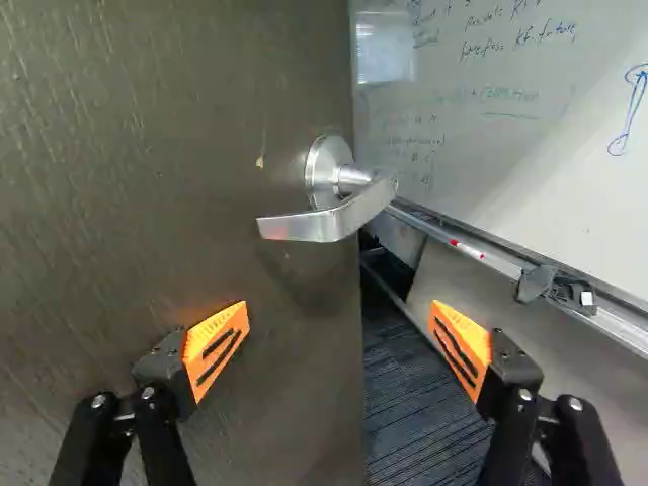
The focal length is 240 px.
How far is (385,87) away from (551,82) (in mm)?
683

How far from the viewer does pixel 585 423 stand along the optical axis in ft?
0.29

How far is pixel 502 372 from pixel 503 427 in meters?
0.03

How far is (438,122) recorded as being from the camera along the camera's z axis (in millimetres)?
796

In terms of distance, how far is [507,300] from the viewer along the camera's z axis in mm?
844

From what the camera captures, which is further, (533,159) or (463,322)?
(533,159)

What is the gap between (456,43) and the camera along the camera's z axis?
0.67m

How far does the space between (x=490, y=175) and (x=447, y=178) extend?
16.6 centimetres

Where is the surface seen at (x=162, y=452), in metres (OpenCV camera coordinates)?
(-0.060, 0.070, 0.082)

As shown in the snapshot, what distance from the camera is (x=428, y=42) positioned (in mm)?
755

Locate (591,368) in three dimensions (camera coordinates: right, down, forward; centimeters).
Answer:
(70.2, 31.2, 62.5)

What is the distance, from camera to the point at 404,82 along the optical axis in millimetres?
905

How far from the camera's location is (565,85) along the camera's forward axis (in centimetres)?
46.6

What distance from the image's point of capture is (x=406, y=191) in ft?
3.48

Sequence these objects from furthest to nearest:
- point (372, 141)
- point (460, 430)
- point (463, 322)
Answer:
point (372, 141)
point (460, 430)
point (463, 322)

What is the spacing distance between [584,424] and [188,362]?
17.2cm

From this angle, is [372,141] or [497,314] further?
[372,141]
